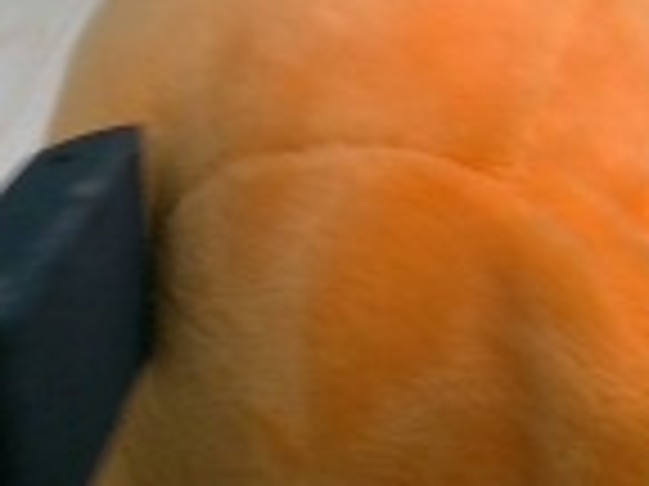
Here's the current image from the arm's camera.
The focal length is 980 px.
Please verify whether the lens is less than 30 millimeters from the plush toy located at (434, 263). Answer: no
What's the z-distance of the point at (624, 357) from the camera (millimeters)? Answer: ~74 millimeters
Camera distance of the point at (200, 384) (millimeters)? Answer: ~87 millimeters
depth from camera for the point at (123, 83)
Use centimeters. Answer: ~9.8 centimeters
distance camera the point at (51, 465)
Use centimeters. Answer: ~7.3 centimeters
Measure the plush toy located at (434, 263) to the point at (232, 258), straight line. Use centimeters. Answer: ~1.8 centimeters
